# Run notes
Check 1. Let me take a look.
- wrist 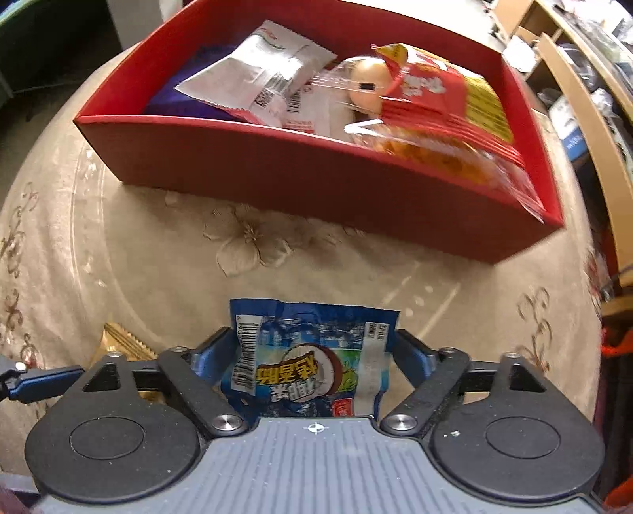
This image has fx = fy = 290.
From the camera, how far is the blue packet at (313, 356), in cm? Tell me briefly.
11.4 centimetres.
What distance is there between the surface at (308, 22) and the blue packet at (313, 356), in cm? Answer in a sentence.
My estimate is 25.1 centimetres.
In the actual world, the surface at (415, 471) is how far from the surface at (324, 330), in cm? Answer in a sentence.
It comes to 7.7 centimetres.
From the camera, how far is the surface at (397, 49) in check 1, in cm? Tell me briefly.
12.6 centimetres or so.
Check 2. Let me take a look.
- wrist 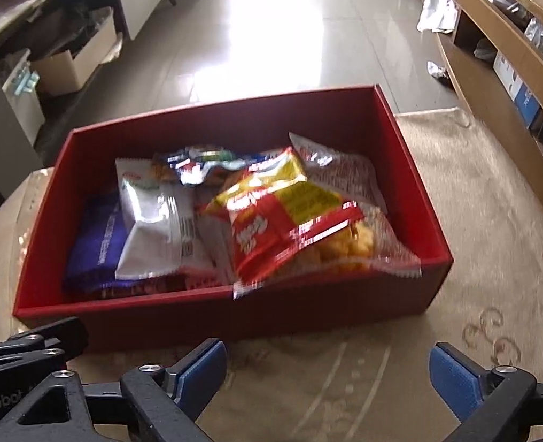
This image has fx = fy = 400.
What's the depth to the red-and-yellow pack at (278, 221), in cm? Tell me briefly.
Roughly 21.5 centimetres from the viewpoint.
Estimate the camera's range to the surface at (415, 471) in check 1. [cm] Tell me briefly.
4.1 centimetres or so.
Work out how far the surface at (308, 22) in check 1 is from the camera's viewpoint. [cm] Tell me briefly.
Looks like 18.4 centimetres.
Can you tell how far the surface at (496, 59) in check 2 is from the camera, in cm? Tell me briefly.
70.1 centimetres, roughly.
